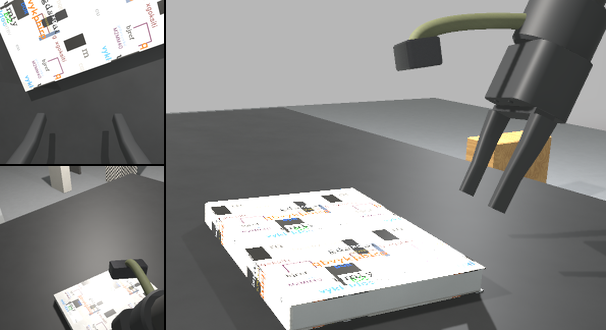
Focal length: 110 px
- the book located at (83, 33) depth (from camera): 5.1 inches
- the surface at (63, 79) depth (from camera): 6.4 inches
- the surface at (100, 60) depth (from camera): 5.3 inches
- the surface at (74, 39) depth (from camera): 5.2 inches
- the surface at (80, 29) depth (from camera): 5.1 inches
- the surface at (17, 58) depth (from camera): 5.7 inches
- depth reading for the surface at (58, 148): 7.3 inches
- distance from camera to the surface at (100, 59): 5.3 inches
